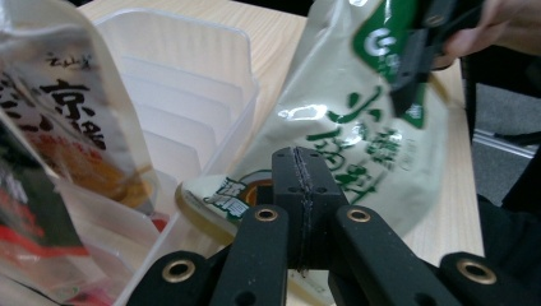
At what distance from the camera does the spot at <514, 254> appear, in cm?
29 cm.
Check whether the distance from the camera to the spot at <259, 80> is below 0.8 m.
yes
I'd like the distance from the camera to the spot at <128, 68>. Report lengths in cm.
Around 28 cm.
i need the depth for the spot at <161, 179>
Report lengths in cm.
16 cm, roughly.
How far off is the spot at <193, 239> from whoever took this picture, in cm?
Looks like 21 cm.
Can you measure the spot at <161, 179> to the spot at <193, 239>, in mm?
I'd say 68 mm.
